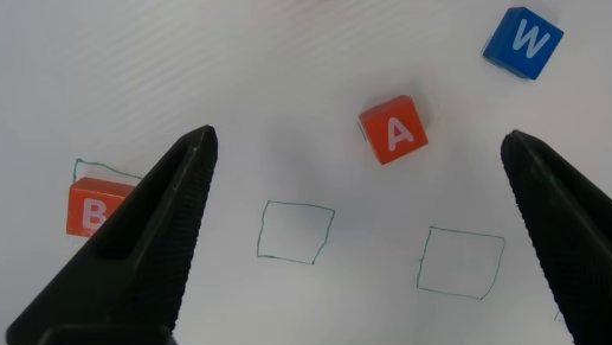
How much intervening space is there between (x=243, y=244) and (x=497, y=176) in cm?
16.8

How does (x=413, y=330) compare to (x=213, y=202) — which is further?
(x=413, y=330)

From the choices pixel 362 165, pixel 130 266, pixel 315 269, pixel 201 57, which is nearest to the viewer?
pixel 130 266

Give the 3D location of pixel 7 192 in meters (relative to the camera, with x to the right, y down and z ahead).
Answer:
(-0.167, 0.011, 0.223)

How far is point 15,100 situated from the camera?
0.207 meters

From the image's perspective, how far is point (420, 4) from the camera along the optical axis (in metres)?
0.202

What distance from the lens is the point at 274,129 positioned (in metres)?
0.220

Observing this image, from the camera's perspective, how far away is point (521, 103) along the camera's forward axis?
0.735 feet

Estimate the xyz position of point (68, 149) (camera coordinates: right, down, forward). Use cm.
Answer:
(-13.1, -1.3, 21.7)

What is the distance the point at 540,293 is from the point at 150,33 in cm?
30.8

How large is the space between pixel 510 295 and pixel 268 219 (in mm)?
184

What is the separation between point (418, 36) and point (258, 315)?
0.203 m

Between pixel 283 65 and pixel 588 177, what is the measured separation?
0.214m

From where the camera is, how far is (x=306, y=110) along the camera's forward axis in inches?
8.58

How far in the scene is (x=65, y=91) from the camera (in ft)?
0.678

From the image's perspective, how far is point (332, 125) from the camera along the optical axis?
221 mm

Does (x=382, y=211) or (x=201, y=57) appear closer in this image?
(x=201, y=57)

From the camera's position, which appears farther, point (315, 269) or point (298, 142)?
point (315, 269)

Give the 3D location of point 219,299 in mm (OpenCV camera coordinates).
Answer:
(-55, 82, 254)

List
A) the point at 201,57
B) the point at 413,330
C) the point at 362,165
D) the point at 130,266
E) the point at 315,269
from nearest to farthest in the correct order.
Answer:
the point at 130,266, the point at 201,57, the point at 362,165, the point at 315,269, the point at 413,330

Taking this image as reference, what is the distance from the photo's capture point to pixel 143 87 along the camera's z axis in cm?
20.8

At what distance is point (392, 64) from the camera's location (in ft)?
0.695

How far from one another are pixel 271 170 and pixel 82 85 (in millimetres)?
110
